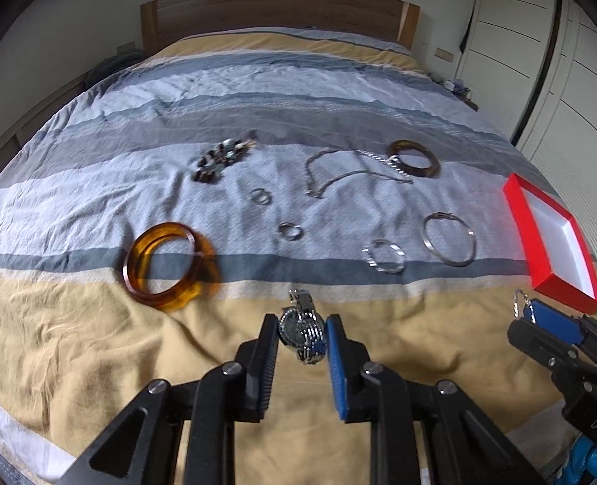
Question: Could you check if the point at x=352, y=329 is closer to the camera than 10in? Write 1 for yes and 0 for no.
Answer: 1

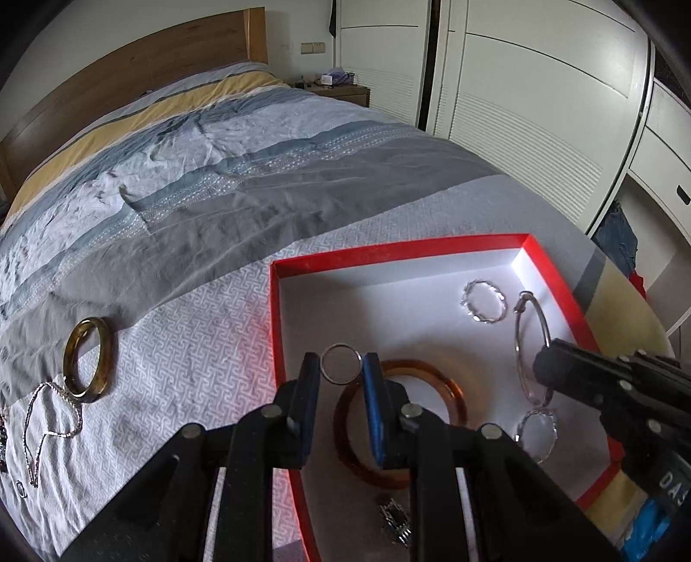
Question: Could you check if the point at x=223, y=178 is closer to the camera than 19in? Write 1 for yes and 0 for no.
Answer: 1

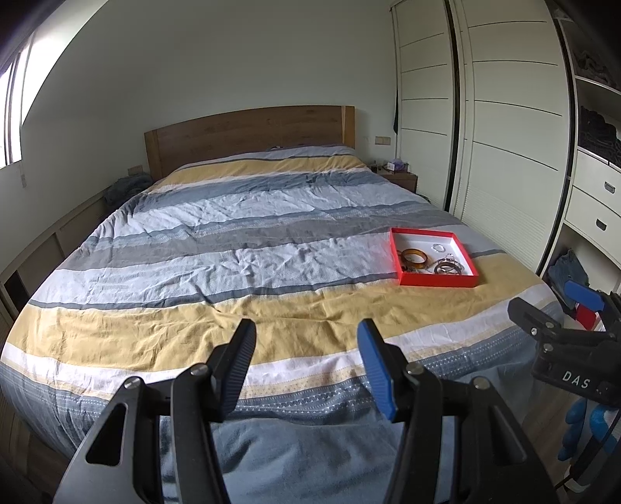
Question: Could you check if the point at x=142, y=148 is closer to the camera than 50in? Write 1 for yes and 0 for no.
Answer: 0

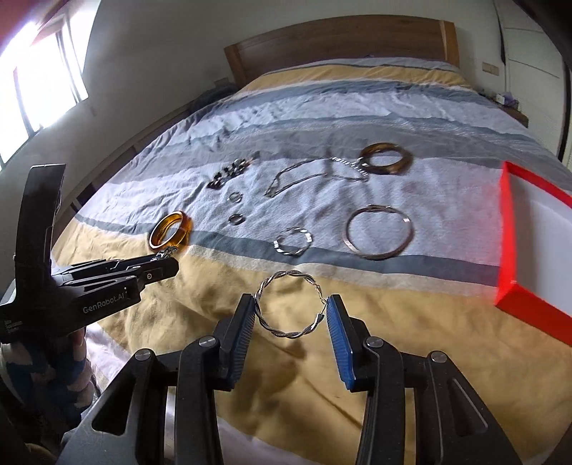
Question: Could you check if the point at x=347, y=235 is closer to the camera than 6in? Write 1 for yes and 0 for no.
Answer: 0

